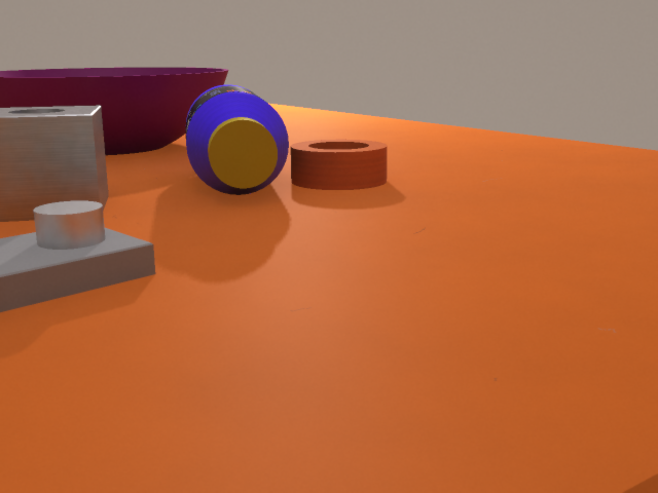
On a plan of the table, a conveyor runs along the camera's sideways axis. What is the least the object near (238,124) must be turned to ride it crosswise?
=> 10 degrees
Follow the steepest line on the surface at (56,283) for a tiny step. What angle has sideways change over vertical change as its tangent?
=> 0 degrees
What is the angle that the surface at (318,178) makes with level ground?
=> 90 degrees
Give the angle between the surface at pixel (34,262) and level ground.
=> 1 degree
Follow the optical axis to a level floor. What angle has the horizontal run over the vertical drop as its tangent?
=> 75 degrees
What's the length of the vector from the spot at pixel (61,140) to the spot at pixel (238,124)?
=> 3 inches
